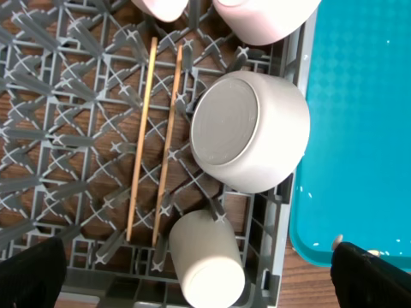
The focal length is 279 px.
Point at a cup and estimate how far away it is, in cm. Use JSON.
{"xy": [208, 256], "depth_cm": 24.0}
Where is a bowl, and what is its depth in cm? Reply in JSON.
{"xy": [247, 128], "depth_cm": 22.4}
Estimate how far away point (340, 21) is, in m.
0.352
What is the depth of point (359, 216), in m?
0.358
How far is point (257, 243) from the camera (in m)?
0.334
